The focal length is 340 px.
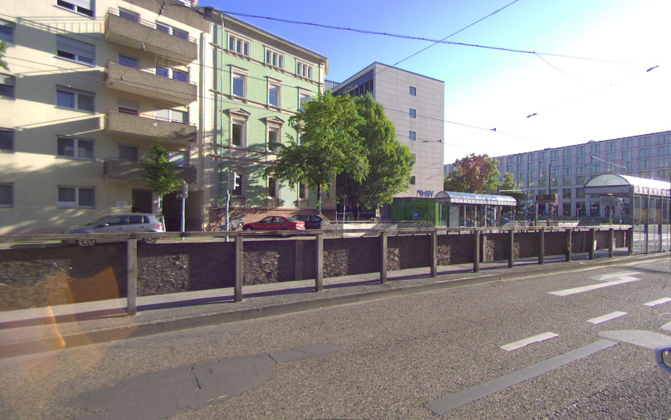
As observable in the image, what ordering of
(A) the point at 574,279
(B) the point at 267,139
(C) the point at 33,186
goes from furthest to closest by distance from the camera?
(B) the point at 267,139 > (C) the point at 33,186 > (A) the point at 574,279

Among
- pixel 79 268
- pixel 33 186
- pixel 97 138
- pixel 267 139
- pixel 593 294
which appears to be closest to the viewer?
pixel 79 268

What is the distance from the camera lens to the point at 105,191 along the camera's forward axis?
840 inches

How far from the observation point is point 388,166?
37007mm

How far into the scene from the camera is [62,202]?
20.0 metres

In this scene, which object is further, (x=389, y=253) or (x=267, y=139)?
(x=267, y=139)

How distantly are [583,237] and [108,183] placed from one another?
24711 millimetres

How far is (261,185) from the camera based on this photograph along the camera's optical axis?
29260mm

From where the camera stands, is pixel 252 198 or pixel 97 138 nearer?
pixel 97 138

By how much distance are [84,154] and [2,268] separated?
68.3 feet

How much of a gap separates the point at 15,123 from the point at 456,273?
23469 millimetres

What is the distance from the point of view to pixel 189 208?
27029mm

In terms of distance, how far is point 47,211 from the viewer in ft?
63.8

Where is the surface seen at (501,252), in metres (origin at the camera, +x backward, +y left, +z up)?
(-9.02, -4.28, -1.00)

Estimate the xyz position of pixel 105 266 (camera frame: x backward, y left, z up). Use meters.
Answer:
(-4.45, 3.01, -0.67)

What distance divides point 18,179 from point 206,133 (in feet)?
36.4

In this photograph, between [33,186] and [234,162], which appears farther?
[234,162]

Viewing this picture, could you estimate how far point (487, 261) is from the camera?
31.4 ft

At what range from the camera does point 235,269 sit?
17.2 ft

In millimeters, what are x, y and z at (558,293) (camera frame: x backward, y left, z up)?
(-6437, -4124, -1453)

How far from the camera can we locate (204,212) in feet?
84.4

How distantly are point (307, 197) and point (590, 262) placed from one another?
2485 cm

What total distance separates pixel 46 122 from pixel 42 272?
2077 centimetres
